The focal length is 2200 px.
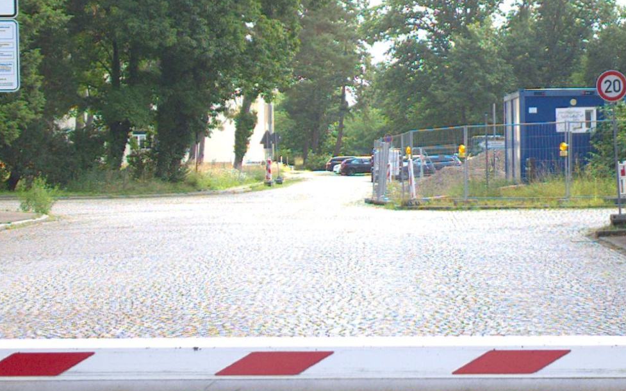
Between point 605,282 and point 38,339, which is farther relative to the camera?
point 605,282

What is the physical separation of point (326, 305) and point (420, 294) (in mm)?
1891

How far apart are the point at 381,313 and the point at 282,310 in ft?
3.09

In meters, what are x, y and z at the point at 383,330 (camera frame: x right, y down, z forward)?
(0.61, 1.16, 18.90)

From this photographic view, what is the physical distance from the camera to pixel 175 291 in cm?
2327

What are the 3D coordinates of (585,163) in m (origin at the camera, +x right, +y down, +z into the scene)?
(7.34, -0.86, 59.05)

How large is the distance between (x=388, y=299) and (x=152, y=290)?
2559 mm

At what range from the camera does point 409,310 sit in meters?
21.3

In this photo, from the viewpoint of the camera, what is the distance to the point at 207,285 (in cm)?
2464

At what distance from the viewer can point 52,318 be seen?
64.0ft

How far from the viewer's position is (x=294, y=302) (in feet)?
72.6

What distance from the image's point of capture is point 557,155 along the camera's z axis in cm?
5907

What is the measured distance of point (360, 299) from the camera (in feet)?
74.7

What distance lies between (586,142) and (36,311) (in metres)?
33.7

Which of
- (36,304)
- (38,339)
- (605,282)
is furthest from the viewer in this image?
(605,282)

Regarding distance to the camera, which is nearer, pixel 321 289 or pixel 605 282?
pixel 321 289

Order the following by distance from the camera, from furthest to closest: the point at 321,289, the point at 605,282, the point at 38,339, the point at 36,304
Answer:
the point at 605,282 → the point at 321,289 → the point at 36,304 → the point at 38,339

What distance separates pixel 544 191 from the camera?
2204 inches

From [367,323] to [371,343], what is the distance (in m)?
1.90

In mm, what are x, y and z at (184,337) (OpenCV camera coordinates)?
(-1037, 1141, 17791)

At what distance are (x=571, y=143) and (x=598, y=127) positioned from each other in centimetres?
305

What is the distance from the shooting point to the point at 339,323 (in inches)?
771
